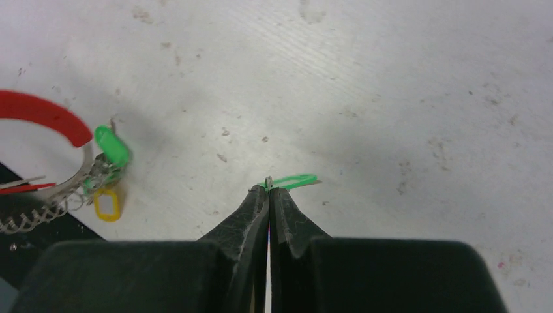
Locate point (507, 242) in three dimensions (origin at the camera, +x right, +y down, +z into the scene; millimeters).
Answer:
(189, 70, 226)

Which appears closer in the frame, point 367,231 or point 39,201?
point 39,201

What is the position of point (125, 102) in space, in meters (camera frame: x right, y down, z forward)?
(-0.144, -0.052, 0.273)

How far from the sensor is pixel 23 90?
29.4 cm

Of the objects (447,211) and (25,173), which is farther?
(25,173)

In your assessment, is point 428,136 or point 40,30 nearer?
point 428,136

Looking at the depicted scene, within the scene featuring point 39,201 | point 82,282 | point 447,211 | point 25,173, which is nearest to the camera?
point 82,282

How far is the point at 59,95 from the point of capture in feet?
0.940

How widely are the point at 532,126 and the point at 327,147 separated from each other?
0.152 metres

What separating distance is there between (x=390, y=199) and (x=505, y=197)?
8.7 cm

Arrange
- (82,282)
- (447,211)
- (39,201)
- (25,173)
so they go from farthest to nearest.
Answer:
(25,173)
(447,211)
(39,201)
(82,282)

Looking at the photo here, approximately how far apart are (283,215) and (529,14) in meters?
0.236

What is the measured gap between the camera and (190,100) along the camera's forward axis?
0.259 m

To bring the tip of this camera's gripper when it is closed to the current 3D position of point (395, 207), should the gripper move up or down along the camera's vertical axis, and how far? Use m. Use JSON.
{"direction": "down", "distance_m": 0.026}

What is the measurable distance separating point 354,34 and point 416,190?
13.6 cm

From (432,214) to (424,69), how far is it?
0.386 ft

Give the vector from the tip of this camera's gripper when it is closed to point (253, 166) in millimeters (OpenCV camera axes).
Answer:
(-16, -9, 109)

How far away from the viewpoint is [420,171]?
9.07 inches

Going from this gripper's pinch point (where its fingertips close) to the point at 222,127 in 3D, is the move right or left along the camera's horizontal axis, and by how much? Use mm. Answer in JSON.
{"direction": "left", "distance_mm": 45}

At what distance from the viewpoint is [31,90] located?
0.293 meters

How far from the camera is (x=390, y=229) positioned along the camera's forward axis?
9.58 inches

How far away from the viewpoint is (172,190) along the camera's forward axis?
280 millimetres

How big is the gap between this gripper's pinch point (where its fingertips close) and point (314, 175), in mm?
106

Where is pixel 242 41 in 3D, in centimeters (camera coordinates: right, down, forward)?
(-2.7, -9.7, 24.0)

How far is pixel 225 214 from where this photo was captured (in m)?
0.273

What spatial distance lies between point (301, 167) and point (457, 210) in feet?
0.434

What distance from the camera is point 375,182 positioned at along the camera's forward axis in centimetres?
23.9
